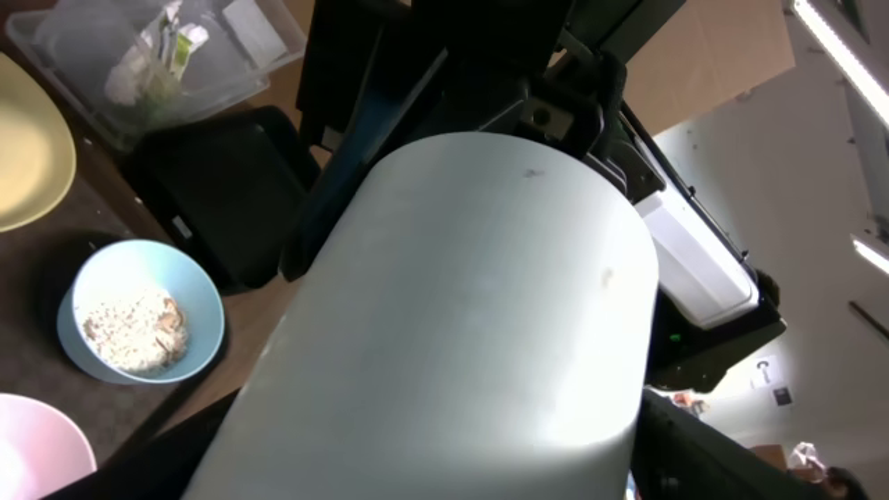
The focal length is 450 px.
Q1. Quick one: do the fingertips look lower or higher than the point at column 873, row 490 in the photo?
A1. higher

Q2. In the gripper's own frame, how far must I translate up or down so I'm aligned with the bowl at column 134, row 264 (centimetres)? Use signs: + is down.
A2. 10.3

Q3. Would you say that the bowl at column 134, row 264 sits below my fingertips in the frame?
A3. no

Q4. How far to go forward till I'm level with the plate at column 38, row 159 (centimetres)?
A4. 28.7

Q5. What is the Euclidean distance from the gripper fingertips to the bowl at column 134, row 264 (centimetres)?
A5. 38.3

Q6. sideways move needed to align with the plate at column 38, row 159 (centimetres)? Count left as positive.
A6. 33.3

